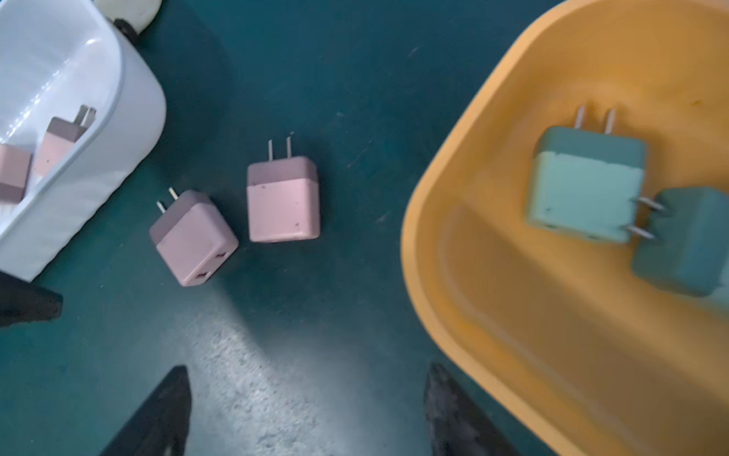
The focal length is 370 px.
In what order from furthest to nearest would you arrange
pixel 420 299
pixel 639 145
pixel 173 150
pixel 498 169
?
pixel 173 150
pixel 498 169
pixel 639 145
pixel 420 299

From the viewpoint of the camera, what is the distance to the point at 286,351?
0.233 m

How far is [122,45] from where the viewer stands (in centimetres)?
20.7

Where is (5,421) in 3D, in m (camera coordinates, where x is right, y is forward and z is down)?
(-0.278, 0.259, 0.142)

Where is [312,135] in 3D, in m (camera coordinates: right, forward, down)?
(-0.036, 0.245, -0.059)

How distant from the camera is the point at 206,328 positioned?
0.242 m

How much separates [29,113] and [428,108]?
0.349 metres

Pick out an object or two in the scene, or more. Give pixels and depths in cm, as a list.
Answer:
- white tray (40,42): 25.0 cm

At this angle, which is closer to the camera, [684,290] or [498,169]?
[684,290]

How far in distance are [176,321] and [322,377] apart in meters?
0.108

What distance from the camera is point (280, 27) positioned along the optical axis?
0.848 feet

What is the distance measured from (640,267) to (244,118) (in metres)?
0.233

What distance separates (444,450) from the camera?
0.094m

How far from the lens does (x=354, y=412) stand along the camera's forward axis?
0.224 meters

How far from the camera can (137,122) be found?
22.9cm

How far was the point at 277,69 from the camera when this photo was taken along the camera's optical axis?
255mm

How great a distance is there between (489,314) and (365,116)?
0.129 meters
